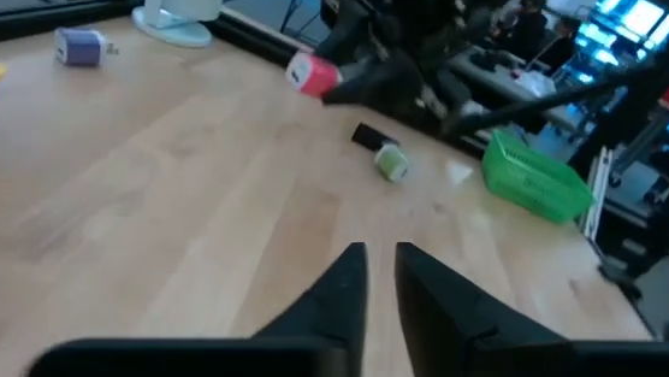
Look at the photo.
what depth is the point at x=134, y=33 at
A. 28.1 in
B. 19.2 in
B.

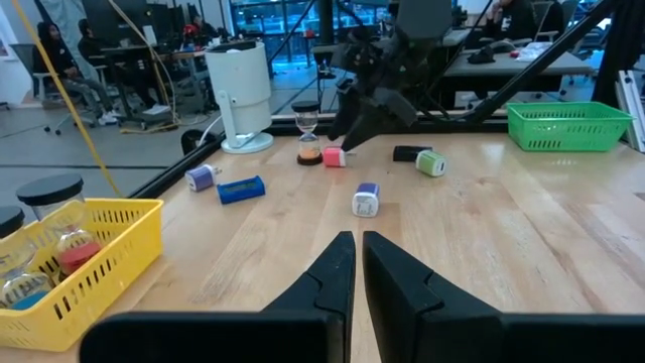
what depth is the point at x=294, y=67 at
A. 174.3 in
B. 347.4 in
A.

